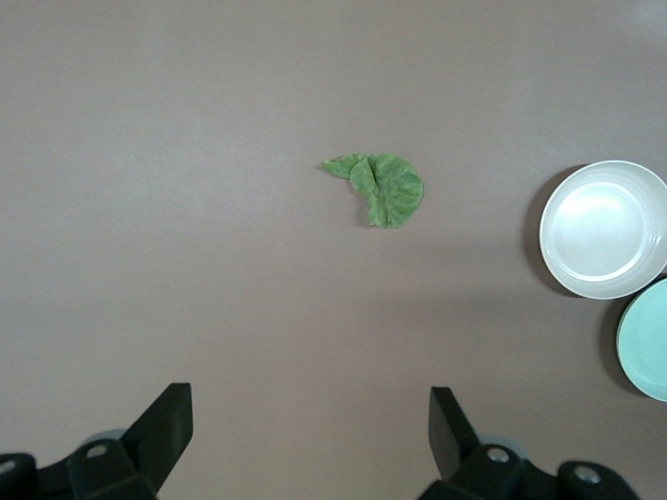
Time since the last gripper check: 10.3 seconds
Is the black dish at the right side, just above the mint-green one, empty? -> The dish above the mint-green one is white, not black, and it is empty.
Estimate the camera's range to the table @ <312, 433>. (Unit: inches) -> 25.0 inches
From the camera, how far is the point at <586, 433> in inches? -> 24.9 inches
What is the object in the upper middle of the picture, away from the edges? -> It is a green leaf that looks like lettuce or cabbage.
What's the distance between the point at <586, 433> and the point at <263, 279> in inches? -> 22.2 inches
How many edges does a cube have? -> Twelve edges
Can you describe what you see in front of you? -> A green leaf lies on a plain greyish-brown surface, with a white dish and a mint-green dish at the right and two black gripper parts at the bottom.
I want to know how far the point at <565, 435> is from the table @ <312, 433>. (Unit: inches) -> 15.8 inches
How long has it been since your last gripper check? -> It has been 10.3 seconds since my last gripper check.
